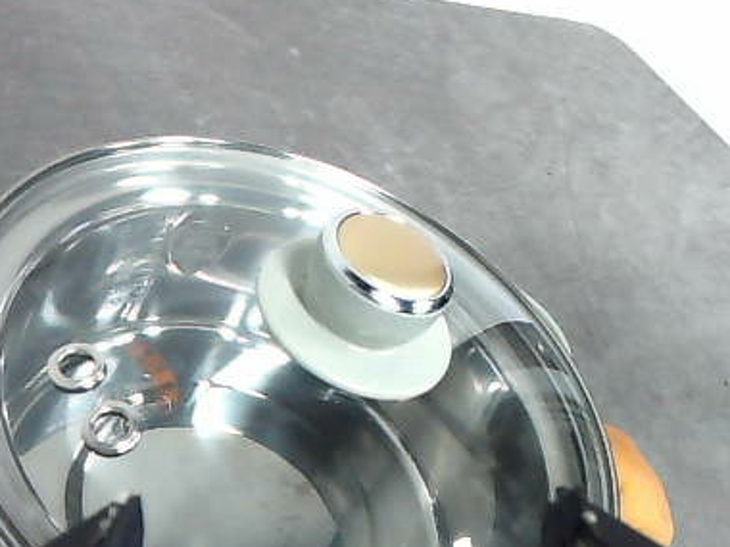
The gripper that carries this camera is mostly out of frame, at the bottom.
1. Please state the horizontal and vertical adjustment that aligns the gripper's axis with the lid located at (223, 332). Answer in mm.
57 mm to the left, then 63 mm down
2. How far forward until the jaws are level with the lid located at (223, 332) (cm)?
26.1 cm
